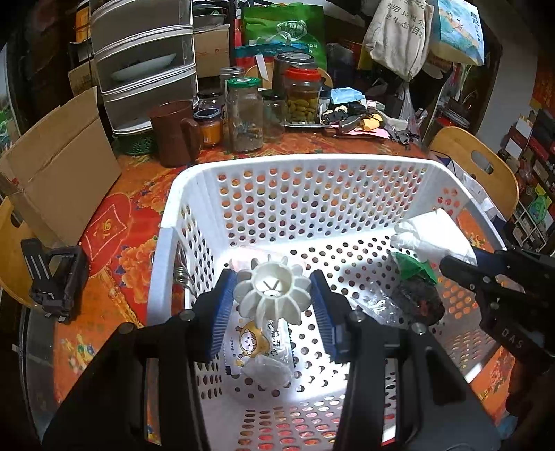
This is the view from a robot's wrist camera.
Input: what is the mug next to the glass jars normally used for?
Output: it's normally used for holding drinks.
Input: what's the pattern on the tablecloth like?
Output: it has a busy, leafy or floral-looking print.
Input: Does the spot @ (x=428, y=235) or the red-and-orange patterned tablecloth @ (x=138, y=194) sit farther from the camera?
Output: The red-and-orange patterned tablecloth.
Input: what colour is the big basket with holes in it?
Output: white
